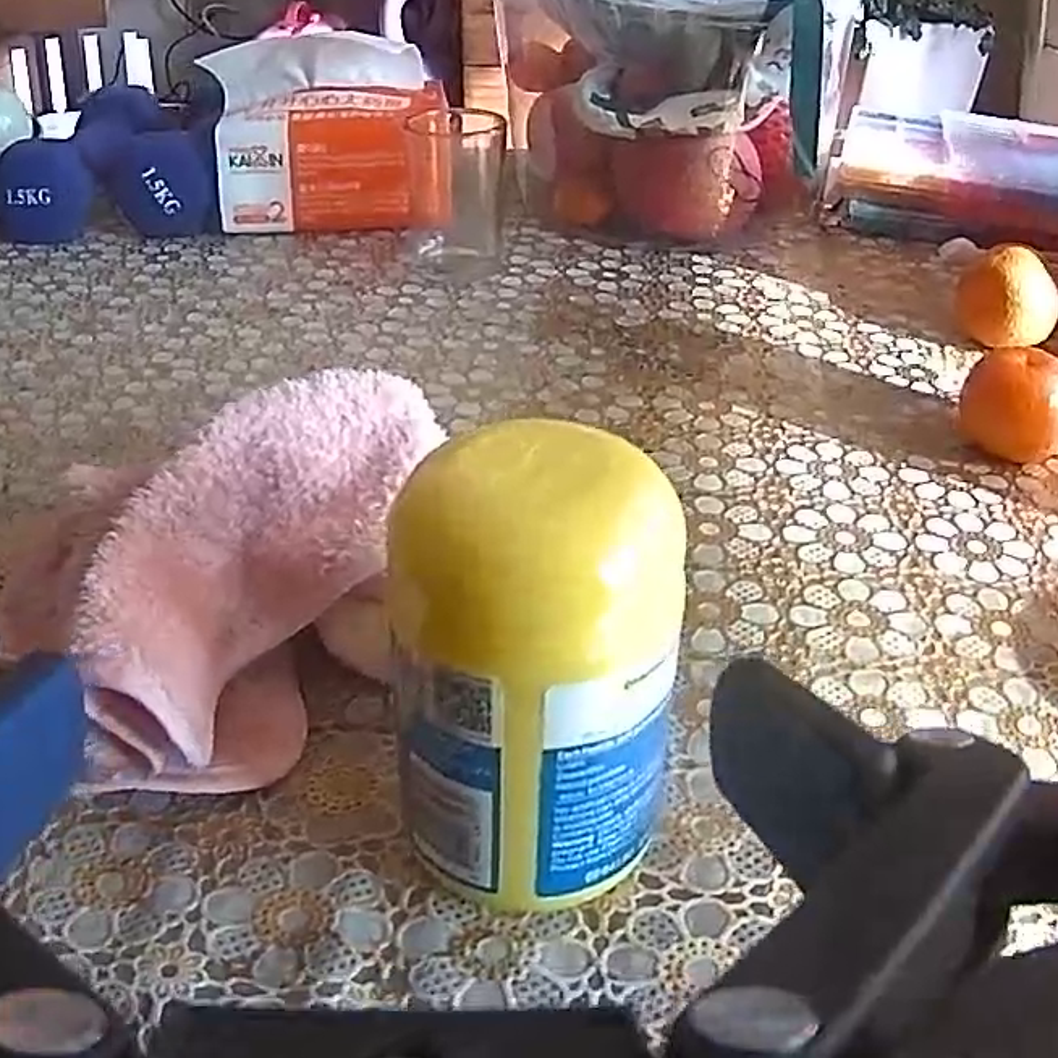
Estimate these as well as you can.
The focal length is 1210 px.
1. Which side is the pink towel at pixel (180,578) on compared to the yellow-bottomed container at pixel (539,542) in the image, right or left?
left
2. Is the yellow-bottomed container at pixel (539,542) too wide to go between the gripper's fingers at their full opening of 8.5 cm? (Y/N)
N
